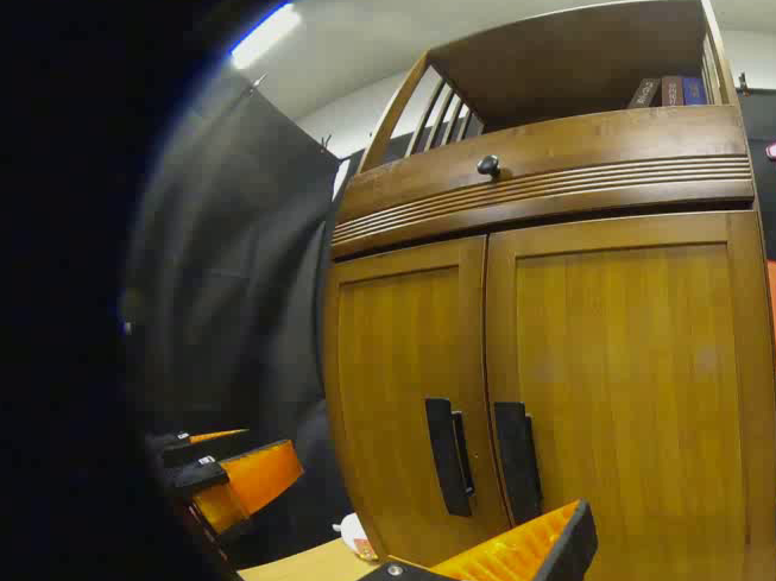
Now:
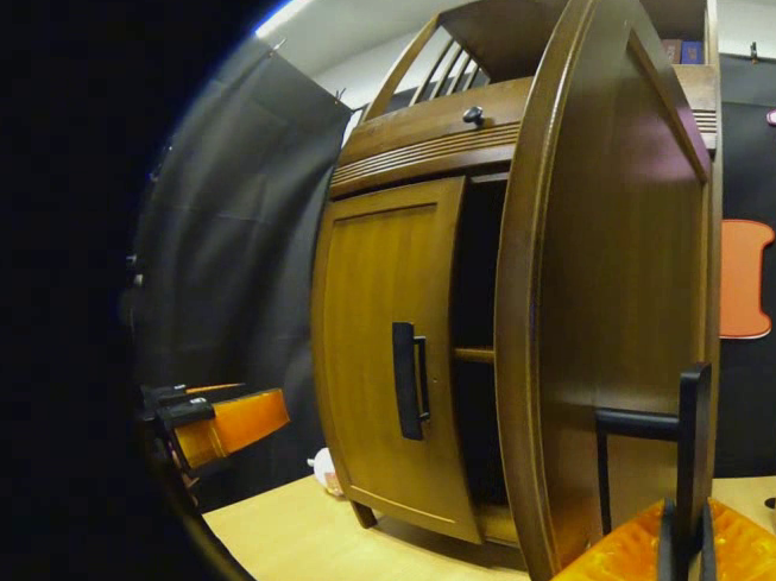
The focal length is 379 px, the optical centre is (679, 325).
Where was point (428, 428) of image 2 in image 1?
[475, 503]
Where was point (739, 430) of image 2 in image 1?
hidden
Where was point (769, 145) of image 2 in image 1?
[772, 180]
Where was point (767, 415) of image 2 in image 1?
out of view
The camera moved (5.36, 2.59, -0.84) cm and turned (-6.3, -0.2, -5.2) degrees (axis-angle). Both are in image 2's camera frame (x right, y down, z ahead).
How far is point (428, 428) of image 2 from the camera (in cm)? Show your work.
Match in image 1: (475, 503)
Lens distortion: too large to triangulate
Depth by eye ~ 36.9 cm
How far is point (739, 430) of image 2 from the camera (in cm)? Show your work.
Match in image 1: hidden, so can't triangulate
Depth by eye ~ 90.2 cm
